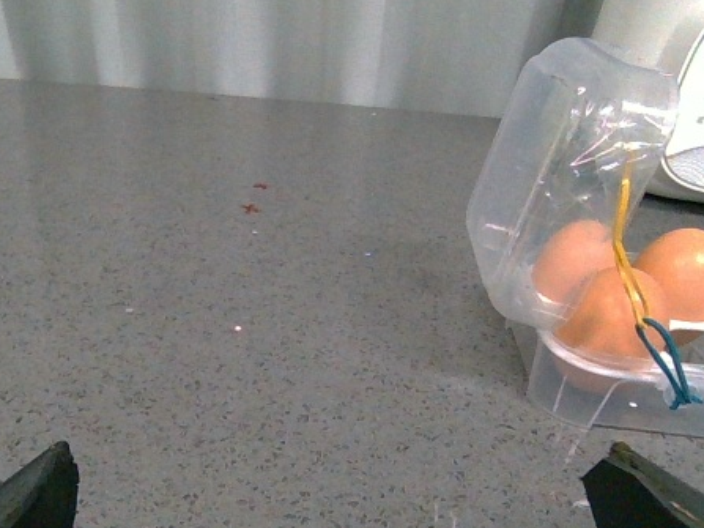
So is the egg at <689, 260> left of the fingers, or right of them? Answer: Right.
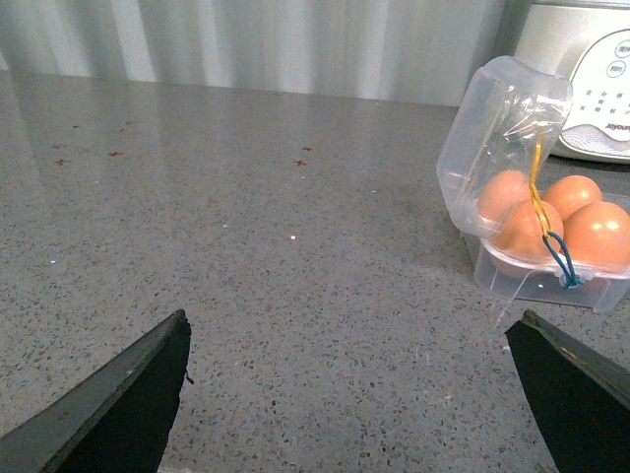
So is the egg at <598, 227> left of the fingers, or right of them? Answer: Right.
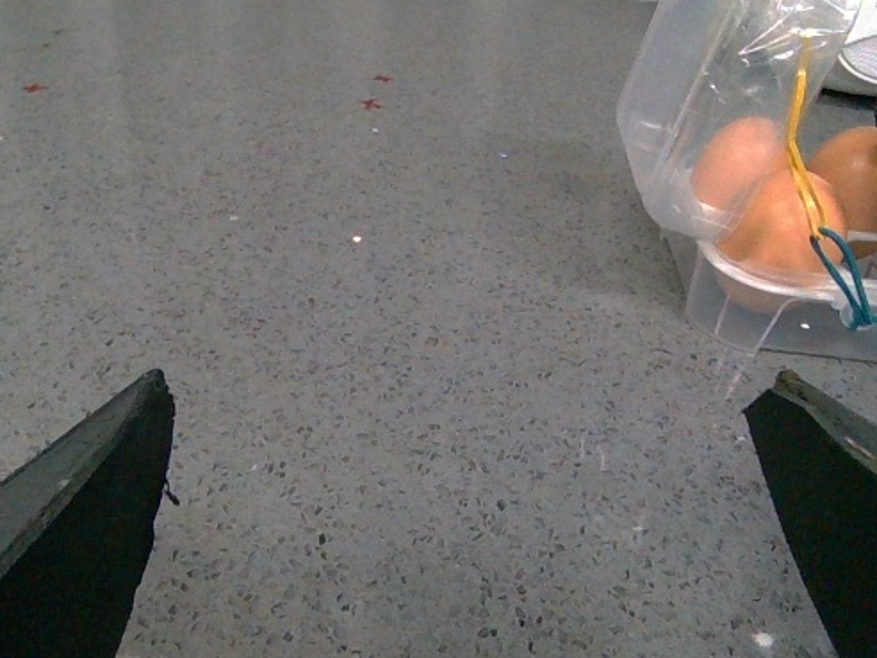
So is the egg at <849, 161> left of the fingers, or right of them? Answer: Right.
